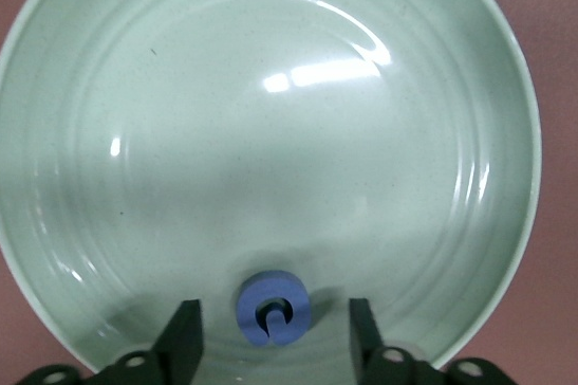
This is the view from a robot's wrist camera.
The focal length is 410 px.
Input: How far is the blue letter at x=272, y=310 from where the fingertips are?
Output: 4 millimetres
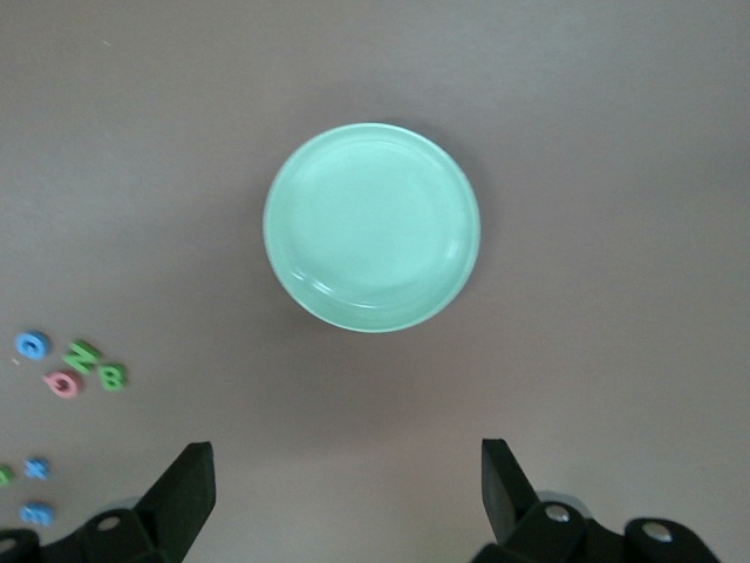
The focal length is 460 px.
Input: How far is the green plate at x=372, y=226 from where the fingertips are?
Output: 300 millimetres
